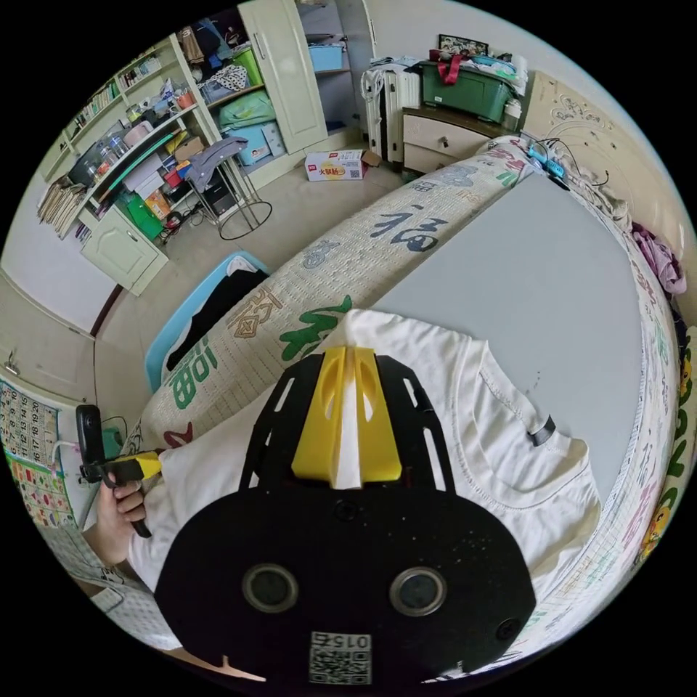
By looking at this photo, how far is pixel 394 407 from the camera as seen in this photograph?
8.0cm

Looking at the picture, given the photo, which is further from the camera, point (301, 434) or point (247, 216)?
point (247, 216)

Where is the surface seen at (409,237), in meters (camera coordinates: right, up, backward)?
(0.087, 0.168, -0.263)

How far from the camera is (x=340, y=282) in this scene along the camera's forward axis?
250 millimetres

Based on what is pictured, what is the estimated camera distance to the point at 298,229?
1.060 m

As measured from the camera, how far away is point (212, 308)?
20.17 inches

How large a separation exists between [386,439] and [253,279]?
60.3 centimetres

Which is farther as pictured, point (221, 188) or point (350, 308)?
point (221, 188)

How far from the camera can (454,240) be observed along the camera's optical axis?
234mm

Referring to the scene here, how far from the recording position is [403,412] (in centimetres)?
7.8

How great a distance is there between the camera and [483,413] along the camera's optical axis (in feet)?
0.536

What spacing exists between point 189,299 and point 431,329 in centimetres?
73.4

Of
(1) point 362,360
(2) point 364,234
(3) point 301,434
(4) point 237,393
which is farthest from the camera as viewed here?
(2) point 364,234

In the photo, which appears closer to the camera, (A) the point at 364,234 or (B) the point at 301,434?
(B) the point at 301,434

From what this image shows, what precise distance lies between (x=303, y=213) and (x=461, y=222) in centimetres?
117.5

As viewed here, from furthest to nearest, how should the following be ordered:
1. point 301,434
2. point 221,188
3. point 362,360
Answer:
point 221,188 → point 362,360 → point 301,434

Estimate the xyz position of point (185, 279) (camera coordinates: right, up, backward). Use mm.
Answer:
(-1137, 516, -1099)

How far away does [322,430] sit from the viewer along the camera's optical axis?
0.072 metres

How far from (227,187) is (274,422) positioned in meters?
1.833

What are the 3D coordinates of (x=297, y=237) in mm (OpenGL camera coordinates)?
(-295, 665, -1040)

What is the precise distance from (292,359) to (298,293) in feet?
0.300

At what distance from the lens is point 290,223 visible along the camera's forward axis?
3.570 ft

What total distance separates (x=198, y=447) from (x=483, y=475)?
291 millimetres
